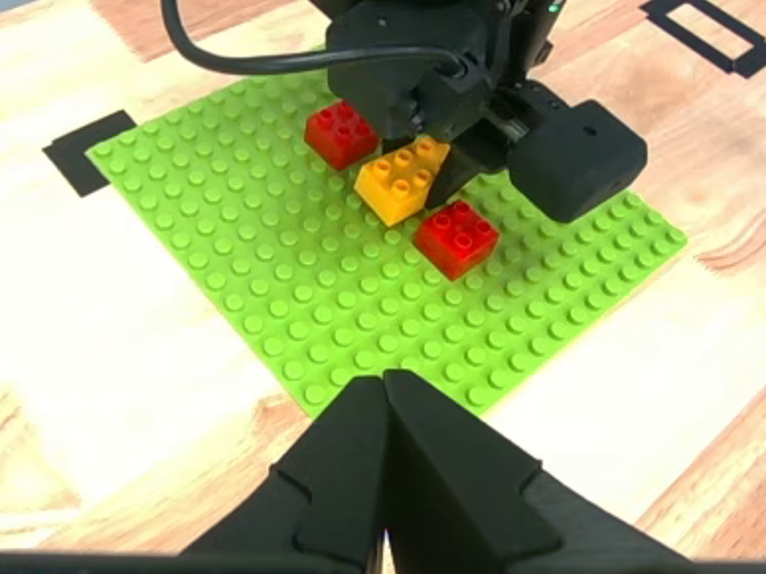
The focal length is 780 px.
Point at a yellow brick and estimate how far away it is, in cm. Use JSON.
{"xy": [395, 184], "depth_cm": 42.3}
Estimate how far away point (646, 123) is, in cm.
52.5
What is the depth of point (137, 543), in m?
0.324
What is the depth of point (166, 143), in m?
0.457
